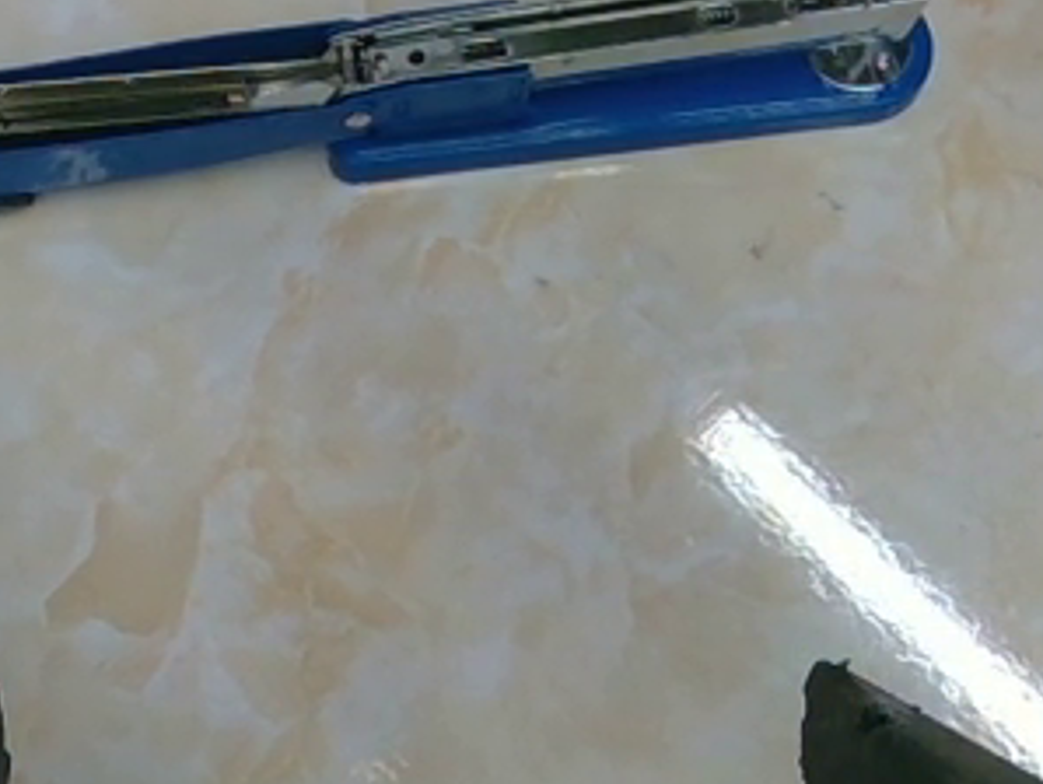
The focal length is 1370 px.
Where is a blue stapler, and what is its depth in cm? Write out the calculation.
Position in the image: (806, 43)
Opposite edges: (316, 26), (334, 168)
Apparent size = sqrt((334 - 316)**2 + (168 - 26)**2) = 143 px
Real size ~ 3.3 cm
Depth = focal length * real size / apparent size = 1370 * 3.3 / 143 = 31.6 cm
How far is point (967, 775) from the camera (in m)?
0.11
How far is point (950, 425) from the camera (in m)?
0.33
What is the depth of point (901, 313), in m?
0.33
